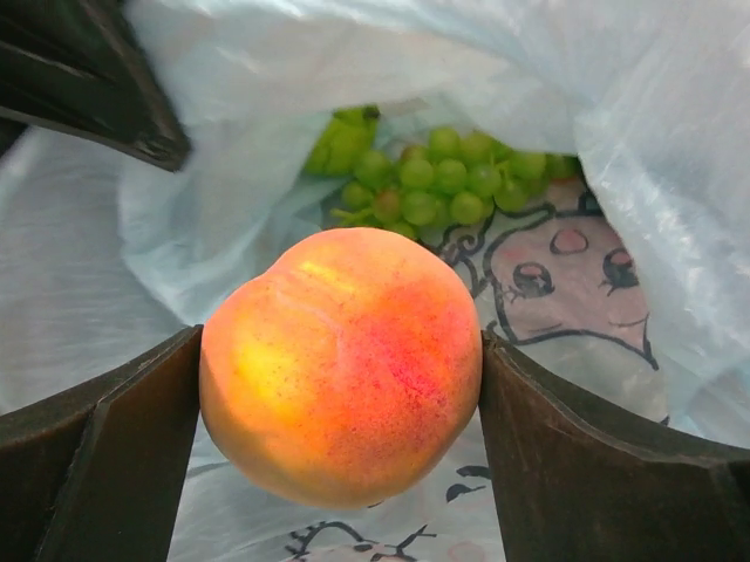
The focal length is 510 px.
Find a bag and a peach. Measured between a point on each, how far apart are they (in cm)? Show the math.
Bag: pixel (101, 246), depth ≈ 20.5 cm
Peach: pixel (342, 354), depth ≈ 11.3 cm
Gap in the image plane ≈ 10.5 cm
Depth gap = 20.5 − 11.3 = 9.2 cm
Distance = √(gap in the image plane² + depth gap²) = √(10.5² + 9.2²) = 14.0 cm
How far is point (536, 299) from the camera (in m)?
0.28
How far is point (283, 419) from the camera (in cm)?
11.1
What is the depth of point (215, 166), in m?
0.21
